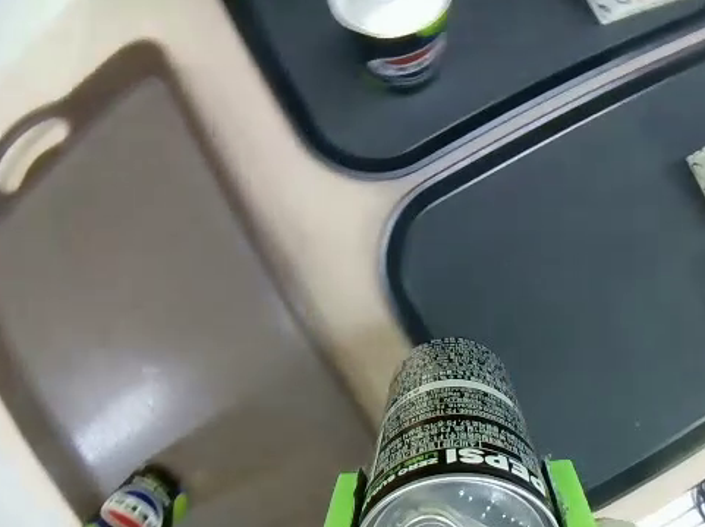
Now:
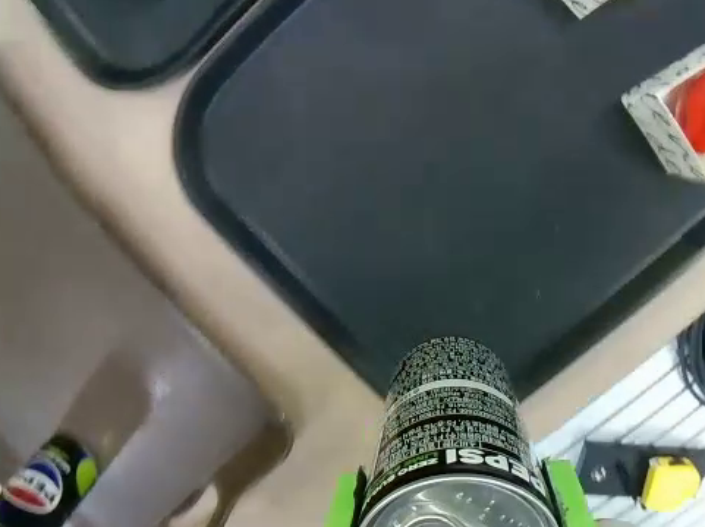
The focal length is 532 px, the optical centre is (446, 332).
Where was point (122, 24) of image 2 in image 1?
[345, 107]
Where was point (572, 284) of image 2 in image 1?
[662, 421]
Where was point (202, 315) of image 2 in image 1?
[358, 392]
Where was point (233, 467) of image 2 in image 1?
out of view
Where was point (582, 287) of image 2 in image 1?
[668, 424]
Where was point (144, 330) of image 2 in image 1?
[293, 392]
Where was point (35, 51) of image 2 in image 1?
[237, 93]
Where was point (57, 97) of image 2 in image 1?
[256, 150]
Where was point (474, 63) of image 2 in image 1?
[637, 241]
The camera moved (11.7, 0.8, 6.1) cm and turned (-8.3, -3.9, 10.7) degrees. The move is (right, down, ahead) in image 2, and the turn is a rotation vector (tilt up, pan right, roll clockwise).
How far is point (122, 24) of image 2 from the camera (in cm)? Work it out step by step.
In image 1: (345, 107)
Lens distortion: too large to triangulate
Depth by eye ≈ 23.2 cm
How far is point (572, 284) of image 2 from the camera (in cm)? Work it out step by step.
In image 1: (662, 421)
Lens distortion: too large to triangulate
Depth by eye ≈ 30.0 cm
